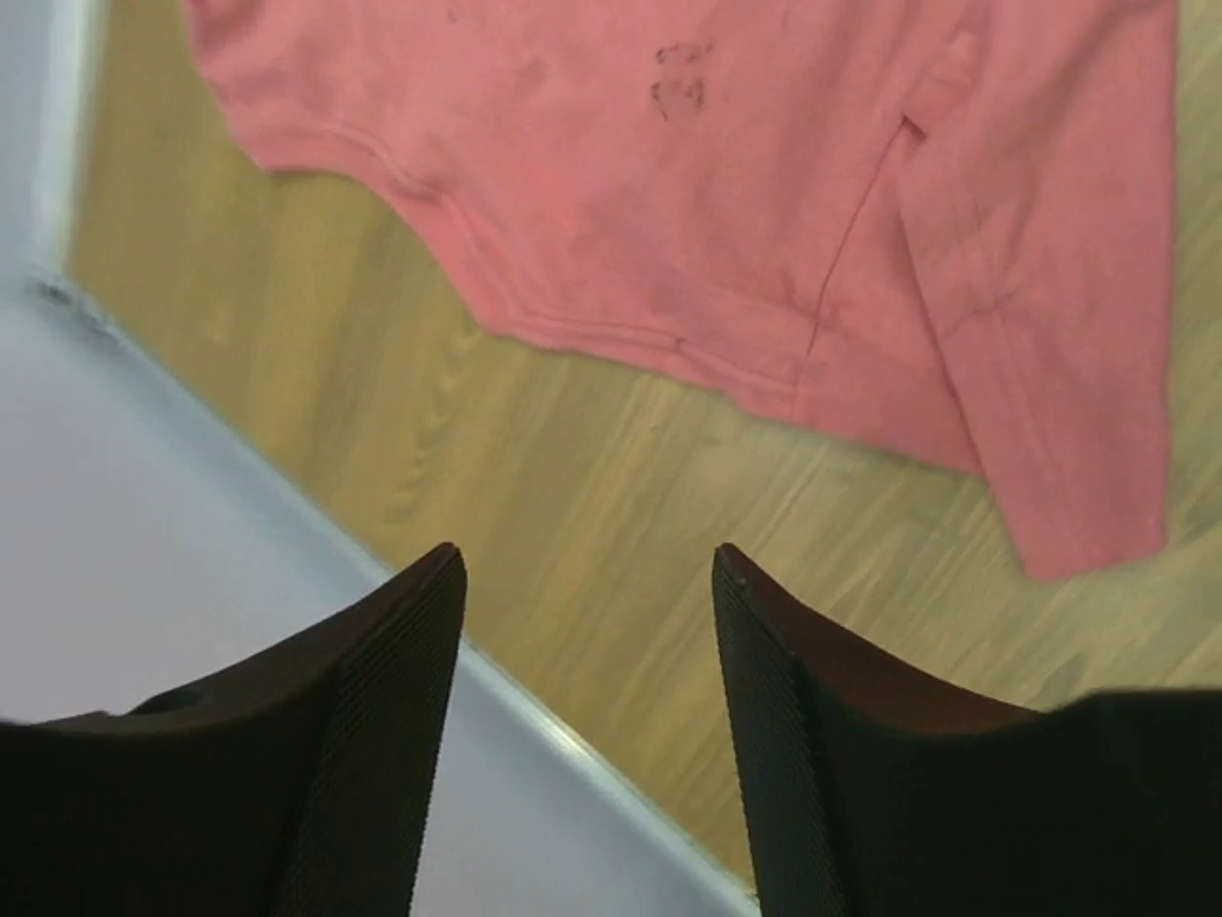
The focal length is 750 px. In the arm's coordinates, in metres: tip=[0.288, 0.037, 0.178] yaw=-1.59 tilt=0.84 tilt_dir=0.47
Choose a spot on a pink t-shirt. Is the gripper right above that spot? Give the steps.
Pink t-shirt: pixel (764, 172)
Where the gripper would land: (797, 445)
Error right in the picture: about -0.015 m
Error up in the picture: about 0.104 m
Picture right, in the arm's axes = (cos(yaw), sin(yaw)) = (cos(-1.59), sin(-1.59)) = (-0.019, -1.000)
Picture up, in the arm's axes = (-sin(yaw), cos(yaw)) = (1.000, -0.019)
Move = error right * picture right + error up * picture up = -0.015 * (-0.019, -1.000) + 0.104 * (1.000, -0.019) = (0.104, 0.013) m
Target = tip + move = (0.288, 0.037) + (0.104, 0.013) = (0.392, 0.050) m
Distance to move = sqrt(0.104^2 + 0.013^2) = 0.105 m
Lined up (within 0.02 m)? 0.105 >= 0.02, so no
